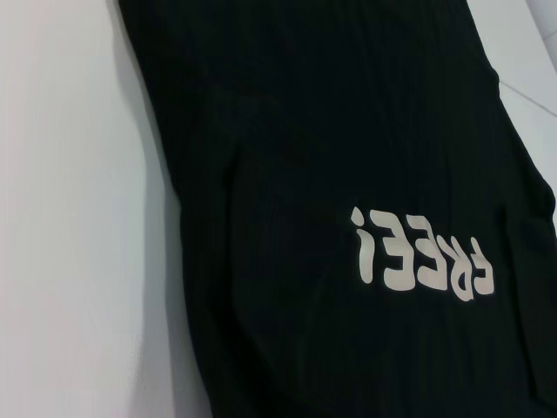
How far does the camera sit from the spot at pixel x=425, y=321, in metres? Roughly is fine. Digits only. 0.32
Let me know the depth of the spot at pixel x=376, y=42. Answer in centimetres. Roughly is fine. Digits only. 43
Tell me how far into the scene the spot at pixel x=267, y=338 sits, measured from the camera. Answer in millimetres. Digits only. 219
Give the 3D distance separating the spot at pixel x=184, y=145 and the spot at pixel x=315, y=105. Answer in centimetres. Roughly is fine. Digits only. 12
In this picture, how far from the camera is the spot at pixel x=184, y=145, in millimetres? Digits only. 233
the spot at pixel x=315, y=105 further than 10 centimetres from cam yes
